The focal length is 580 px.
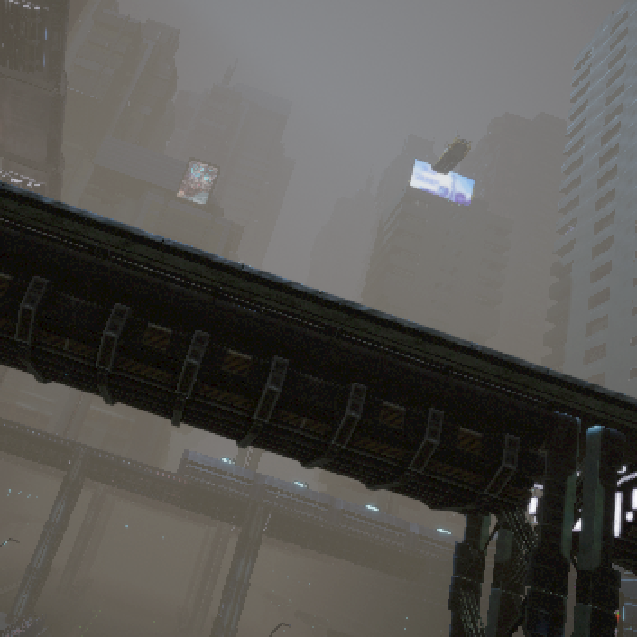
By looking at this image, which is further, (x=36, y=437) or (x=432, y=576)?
(x=432, y=576)

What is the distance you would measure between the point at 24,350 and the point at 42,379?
58.1 inches

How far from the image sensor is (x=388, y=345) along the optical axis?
1012cm

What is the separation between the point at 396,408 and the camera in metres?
9.61

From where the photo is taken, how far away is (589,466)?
1082 centimetres

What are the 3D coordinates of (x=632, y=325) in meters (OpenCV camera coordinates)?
(27.10, 0.67, 54.07)

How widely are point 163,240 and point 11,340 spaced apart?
10.2 feet

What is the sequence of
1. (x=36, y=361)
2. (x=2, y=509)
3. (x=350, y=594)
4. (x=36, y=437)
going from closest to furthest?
(x=36, y=361) → (x=36, y=437) → (x=350, y=594) → (x=2, y=509)

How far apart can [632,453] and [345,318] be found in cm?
673

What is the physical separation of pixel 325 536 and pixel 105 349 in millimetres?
37928

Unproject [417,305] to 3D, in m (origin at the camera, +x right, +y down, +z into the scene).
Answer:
(13.00, -1.67, 81.00)

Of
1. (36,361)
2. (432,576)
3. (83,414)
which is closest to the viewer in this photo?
(36,361)

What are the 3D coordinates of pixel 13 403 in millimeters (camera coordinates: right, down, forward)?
(-35695, 9911, 63612)

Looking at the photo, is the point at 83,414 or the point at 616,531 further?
the point at 83,414

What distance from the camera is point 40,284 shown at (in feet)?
28.2

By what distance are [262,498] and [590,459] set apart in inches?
1337

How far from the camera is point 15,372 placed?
65.8 meters

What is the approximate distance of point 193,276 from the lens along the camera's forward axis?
950cm

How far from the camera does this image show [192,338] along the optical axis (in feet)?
29.9

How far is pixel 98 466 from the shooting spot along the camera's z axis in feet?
131

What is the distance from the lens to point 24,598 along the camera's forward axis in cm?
3846

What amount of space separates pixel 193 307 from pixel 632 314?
178 feet

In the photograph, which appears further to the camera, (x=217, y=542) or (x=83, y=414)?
(x=217, y=542)
